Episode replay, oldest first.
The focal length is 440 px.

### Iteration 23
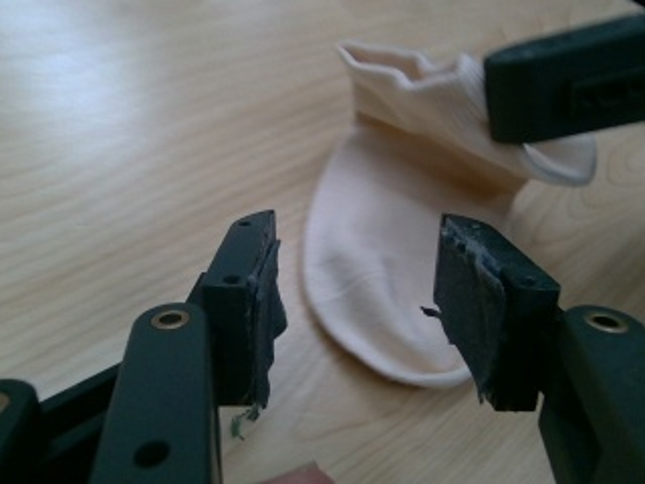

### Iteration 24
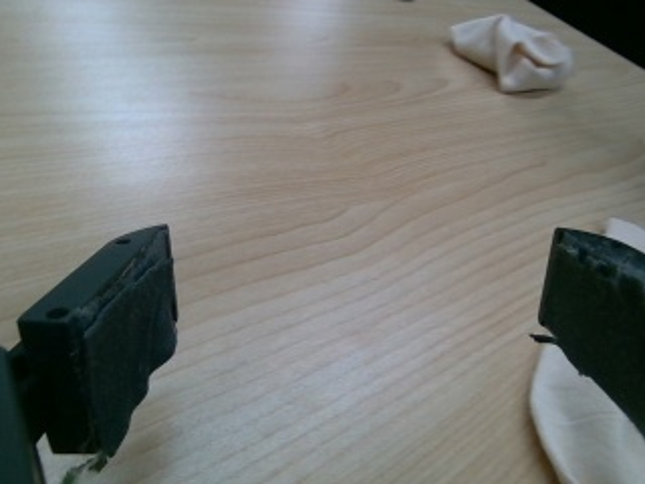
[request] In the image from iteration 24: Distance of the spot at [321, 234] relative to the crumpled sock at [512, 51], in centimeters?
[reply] 24.8 cm
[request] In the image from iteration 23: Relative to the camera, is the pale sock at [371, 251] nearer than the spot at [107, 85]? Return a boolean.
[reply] true
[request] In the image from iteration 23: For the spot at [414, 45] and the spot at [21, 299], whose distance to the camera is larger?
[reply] the spot at [414, 45]
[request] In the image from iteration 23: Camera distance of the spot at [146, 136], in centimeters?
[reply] 17.3 cm
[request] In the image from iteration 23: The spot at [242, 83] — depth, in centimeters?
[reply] 21.0 cm
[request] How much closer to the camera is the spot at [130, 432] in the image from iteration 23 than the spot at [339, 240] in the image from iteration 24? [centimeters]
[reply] 12.1 cm
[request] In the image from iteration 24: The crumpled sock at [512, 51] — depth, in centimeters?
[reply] 32.2 cm
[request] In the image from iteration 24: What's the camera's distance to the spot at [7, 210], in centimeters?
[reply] 13.6 cm
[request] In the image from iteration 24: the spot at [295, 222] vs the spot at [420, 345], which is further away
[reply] the spot at [295, 222]
